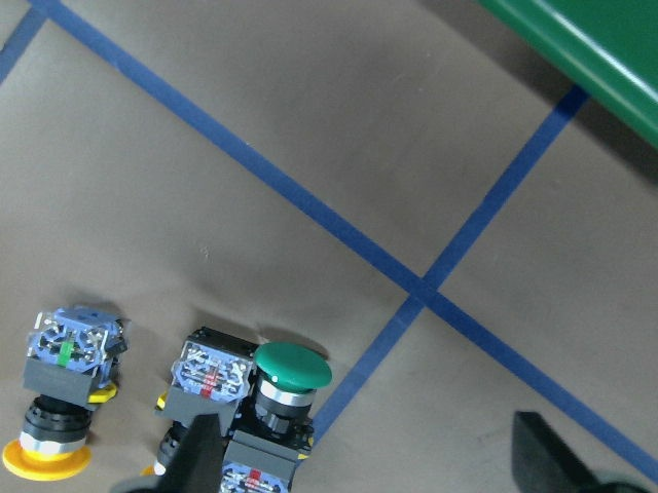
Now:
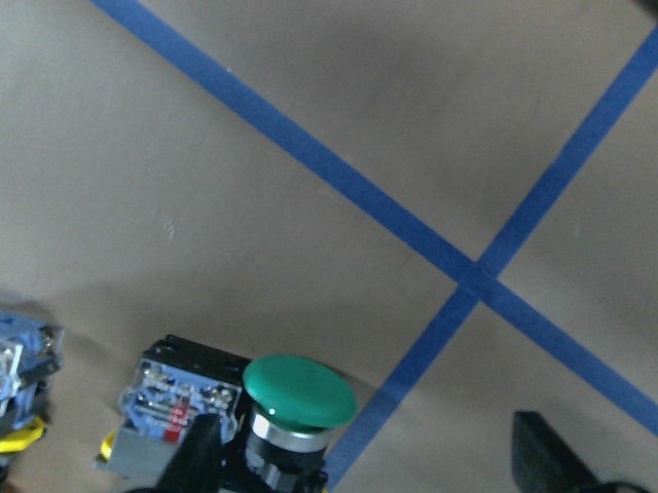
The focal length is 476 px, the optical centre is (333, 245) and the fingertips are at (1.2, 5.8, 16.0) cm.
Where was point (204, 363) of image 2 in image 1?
[228, 345]
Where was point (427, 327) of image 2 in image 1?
[386, 324]
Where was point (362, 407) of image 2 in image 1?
[340, 381]
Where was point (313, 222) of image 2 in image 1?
[305, 248]
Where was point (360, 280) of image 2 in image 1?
[338, 290]
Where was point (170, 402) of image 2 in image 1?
[205, 370]
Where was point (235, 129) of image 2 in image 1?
[251, 184]
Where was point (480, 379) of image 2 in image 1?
[425, 363]
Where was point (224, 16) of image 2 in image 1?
[244, 107]
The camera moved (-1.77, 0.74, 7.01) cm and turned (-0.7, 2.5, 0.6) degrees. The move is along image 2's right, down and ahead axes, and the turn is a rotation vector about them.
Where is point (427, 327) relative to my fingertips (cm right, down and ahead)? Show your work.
Same point in image 1: (386, 324)
Lens distortion: small
Corrected for the turn = (386, 324) rotated by (0.7, -2.5, -0.6) degrees = (366, 317)
Parallax in x = 366 - 427 = -61 px
Pixels from centre = 366 - 333 = 33 px
Depth = (focal length * move right - pixels from centre * move ahead) / parallax = (476 * (-1.77) - 33 * 7.01) / (-61) = (-842.52 - 231.33) / (-61) = -1073.85 / (-61) = 17.6 cm
Right of the camera = (x - centre x) * depth / focal length = (427 - 333) * 17.6 / 476 = 3.5 cm
Down from the camera = (y - centre y) * depth / focal length = (327 - 245) * 17.6 / 476 = 3.0 cm
From the fingertips = (right, down, depth) - fingertips = (3.5, 3.0, 17.6) - (1.2, 5.8, 16.0) = (2.3, -2.8, 1.6) cm
Would the fingertips close on that exact spot? no
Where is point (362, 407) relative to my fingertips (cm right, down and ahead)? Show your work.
Same point in image 1: (340, 381)
Lens distortion: small
Corrected for the turn = (340, 381) rotated by (0.7, -2.5, -0.6) degrees = (321, 375)
Parallax in x = 321 - 362 = -41 px
Pixels from centre = 321 - 333 = -12 px
Depth = (focal length * move right - pixels from centre * move ahead) / parallax = (476 * (-1.77) - (-12) * 7.01) / (-41) = (-842.52 - (-84.12)) / (-41) = -758.4 / (-41) = 18.5 cm
Right of the camera = (x - centre x) * depth / focal length = (362 - 333) * 18.5 / 476 = 1.1 cm
Down from the camera = (y - centre y) * depth / focal length = (407 - 245) * 18.5 / 476 = 6.3 cm
From the fingertips = (right, down, depth) - fingertips = (1.1, 6.3, 18.5) - (1.2, 5.8, 16.0) = (-0.1, 0.5, 2.5) cm
Would the fingertips close on that exact spot? no
